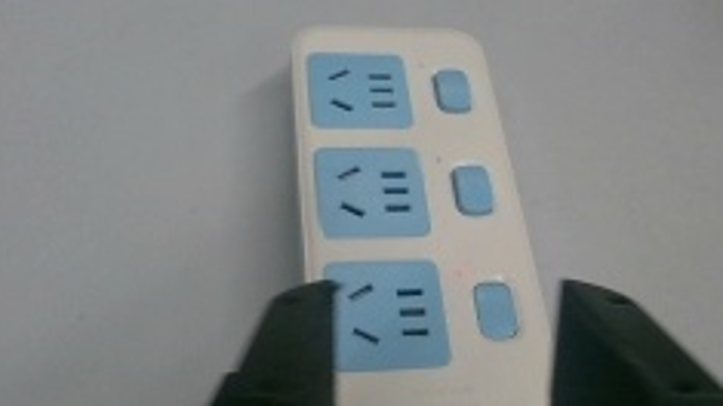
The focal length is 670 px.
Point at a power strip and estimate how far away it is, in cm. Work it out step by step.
Location: (413, 213)
Endpoints: (309, 277), (529, 250)
Apparent span = √((529 - 309)² + (277 - 250)²) = 222 px
True span ≈ 7.0 cm
Depth = focal length · true span / apparent span = 670 · 7.0 / 222 = 21.1 cm
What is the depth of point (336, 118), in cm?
22.4
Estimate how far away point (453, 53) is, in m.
0.246
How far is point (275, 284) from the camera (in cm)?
22.5
